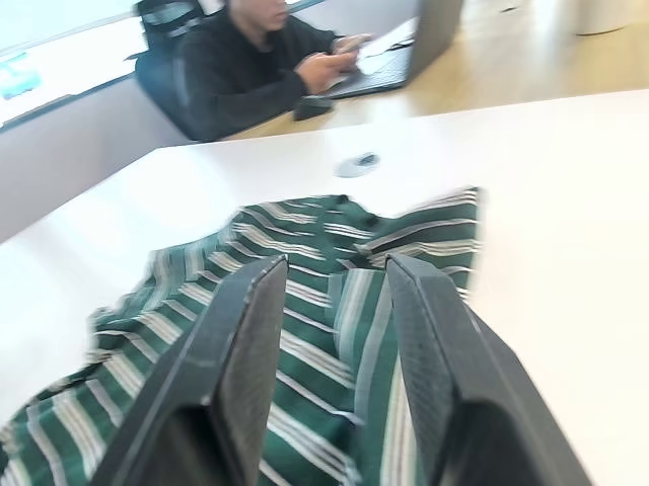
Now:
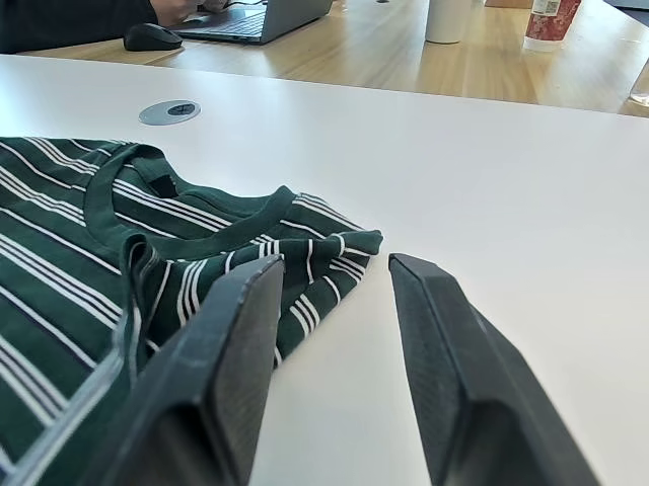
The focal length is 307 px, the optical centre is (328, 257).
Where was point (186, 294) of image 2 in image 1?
hidden
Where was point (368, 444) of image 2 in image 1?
out of view
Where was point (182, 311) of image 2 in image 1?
hidden
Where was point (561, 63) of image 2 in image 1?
out of view
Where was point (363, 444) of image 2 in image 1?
out of view
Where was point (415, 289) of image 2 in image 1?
on the gripper
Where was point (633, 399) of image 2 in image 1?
out of view
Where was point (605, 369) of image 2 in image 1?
out of view
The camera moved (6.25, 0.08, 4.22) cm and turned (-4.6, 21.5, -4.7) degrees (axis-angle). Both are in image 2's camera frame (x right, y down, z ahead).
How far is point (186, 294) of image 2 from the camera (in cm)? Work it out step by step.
In image 1: hidden, so can't triangulate
Depth: about 14.8 cm
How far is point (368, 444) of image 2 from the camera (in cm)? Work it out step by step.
In image 1: out of view, so can't triangulate
Depth: about 11.3 cm
